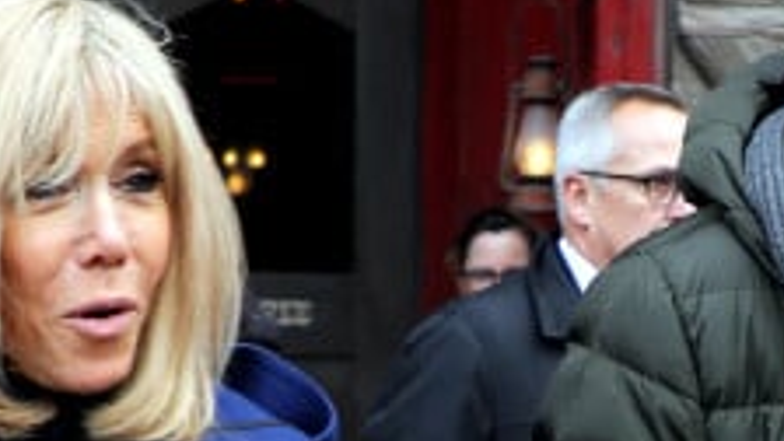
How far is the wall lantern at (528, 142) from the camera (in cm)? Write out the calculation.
Edges: (544, 54), (525, 209)
True size ≈ 36.1 cm
Apparent size = sqrt((544 - 525)^2 + (209 - 54)^2) = 156 px
Focal length ≈ 2660 px
Distance = focal length * true size / apparent size = 2660 * 36.1 / 156 = 615.6 cm
